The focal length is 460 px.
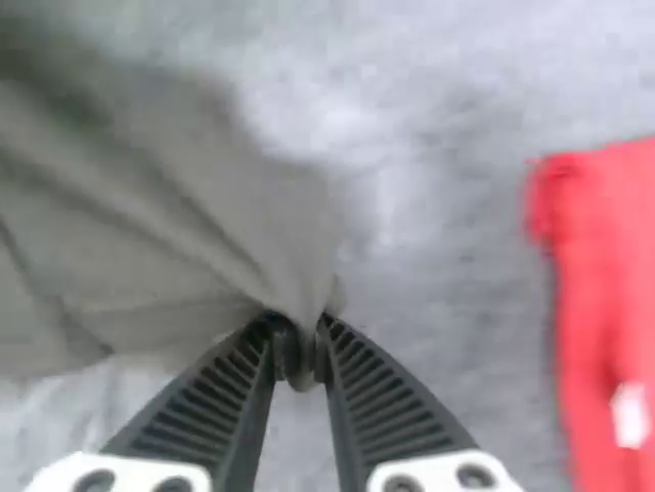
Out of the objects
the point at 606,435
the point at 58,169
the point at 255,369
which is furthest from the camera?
the point at 606,435

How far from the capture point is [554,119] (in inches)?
7.36

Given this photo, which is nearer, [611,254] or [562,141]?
[611,254]

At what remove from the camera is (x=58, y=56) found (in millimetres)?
141

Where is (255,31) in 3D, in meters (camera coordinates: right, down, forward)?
(-0.029, -0.075, 0.163)

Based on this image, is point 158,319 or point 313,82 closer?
point 158,319

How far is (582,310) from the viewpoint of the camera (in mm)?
155

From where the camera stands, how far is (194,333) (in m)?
0.142

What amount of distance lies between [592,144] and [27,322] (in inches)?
8.32

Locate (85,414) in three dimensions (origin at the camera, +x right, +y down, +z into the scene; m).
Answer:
(-0.077, 0.051, 0.141)

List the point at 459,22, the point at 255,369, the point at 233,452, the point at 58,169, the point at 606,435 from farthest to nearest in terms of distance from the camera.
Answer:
1. the point at 459,22
2. the point at 606,435
3. the point at 58,169
4. the point at 255,369
5. the point at 233,452

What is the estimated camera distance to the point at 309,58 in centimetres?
16.6

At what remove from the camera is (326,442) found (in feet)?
0.510

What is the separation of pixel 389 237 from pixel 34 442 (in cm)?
12.9

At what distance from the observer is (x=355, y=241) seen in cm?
16.4

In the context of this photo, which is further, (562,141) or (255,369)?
(562,141)

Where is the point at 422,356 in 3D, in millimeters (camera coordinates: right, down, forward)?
(30, 39, 166)

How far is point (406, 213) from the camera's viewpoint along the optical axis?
169 millimetres

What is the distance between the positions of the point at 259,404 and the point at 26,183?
0.096 meters

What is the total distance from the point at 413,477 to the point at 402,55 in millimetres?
149

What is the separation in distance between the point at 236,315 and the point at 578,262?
0.112 meters

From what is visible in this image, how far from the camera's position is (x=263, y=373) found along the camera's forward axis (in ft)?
0.351

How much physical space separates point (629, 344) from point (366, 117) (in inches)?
4.56
